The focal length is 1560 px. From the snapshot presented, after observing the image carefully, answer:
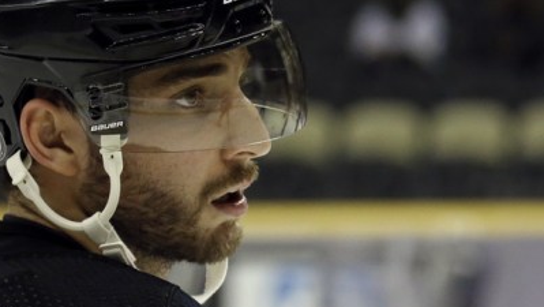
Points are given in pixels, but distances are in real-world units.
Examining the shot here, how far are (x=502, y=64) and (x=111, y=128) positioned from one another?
899 cm

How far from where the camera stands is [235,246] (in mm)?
1884

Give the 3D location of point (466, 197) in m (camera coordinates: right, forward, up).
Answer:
(1.17, 9.40, -0.26)

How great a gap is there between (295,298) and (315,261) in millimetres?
182

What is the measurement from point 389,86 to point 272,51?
28.4 ft

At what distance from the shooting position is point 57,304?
1.61 meters

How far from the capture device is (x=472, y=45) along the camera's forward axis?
1082cm

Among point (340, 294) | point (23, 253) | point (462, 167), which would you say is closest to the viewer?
point (23, 253)

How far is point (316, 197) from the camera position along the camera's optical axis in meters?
9.49

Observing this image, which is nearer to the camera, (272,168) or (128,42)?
(128,42)

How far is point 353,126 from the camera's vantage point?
1026 cm

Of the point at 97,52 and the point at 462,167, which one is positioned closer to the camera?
the point at 97,52

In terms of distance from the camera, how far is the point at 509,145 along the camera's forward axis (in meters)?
9.89

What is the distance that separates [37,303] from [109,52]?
11.7 inches

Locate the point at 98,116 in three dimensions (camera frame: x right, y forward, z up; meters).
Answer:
(-0.19, 1.75, 0.04)

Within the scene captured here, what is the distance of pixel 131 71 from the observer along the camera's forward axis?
176cm

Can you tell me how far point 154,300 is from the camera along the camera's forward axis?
1630mm

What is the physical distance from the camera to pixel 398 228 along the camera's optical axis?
662 cm

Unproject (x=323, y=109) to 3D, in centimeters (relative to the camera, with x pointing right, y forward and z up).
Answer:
(35, 1043, 29)

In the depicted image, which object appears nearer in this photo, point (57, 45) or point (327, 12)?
point (57, 45)

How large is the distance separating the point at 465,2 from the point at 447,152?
5.28 ft

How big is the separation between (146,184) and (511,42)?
8.99 metres

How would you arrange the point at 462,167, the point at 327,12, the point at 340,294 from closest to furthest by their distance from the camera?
the point at 340,294
the point at 462,167
the point at 327,12
